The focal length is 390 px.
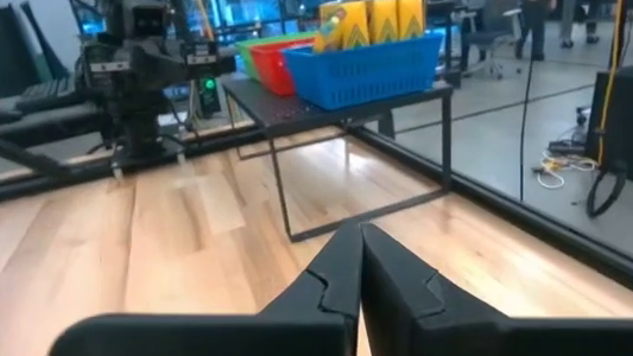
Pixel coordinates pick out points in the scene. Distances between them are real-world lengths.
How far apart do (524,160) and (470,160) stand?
0.339m

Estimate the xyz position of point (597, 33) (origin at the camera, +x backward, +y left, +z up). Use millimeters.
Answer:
(-4907, -3737, 1915)

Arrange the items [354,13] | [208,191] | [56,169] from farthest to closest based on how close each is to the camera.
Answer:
[56,169] > [208,191] > [354,13]

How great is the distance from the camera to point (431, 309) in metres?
0.060

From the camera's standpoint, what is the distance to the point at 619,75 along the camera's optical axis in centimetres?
198.2

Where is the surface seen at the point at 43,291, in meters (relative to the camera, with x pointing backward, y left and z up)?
(-0.401, 0.280, -0.116)

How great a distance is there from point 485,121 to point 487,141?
512 millimetres

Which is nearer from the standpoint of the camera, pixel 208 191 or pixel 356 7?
pixel 356 7

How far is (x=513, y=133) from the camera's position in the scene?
2.980 meters

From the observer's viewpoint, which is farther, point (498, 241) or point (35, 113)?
point (35, 113)

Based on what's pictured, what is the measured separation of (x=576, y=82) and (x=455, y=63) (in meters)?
1.345

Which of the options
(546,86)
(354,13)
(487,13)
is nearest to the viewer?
(354,13)

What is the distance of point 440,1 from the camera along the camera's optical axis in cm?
390.6

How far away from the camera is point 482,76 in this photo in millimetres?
4719

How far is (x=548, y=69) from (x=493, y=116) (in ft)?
5.672

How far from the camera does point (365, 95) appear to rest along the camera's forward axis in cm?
38.7

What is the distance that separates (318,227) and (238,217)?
0.114 m

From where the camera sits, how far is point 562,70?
4.325 metres

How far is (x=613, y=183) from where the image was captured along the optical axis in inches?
81.61

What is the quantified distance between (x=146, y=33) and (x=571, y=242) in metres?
0.578

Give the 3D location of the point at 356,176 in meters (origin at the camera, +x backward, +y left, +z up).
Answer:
(-0.567, -0.060, 0.003)

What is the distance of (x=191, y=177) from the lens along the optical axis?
2.097 ft

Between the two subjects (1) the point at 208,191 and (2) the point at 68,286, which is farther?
(1) the point at 208,191
